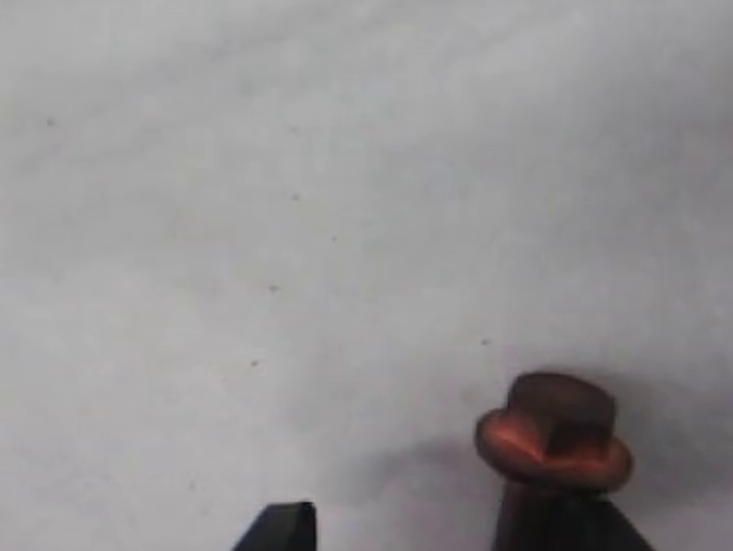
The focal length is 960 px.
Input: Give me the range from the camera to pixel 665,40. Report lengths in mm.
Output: About 120 mm.
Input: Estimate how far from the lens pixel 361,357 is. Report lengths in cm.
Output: 13.6 cm or so.
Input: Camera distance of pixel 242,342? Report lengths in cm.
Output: Close to 13.8 cm.
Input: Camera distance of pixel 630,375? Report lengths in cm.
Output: I'd say 13.0 cm.
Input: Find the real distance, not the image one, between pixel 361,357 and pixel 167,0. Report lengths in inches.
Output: About 2.1 in apart.
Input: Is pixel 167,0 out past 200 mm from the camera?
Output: No.
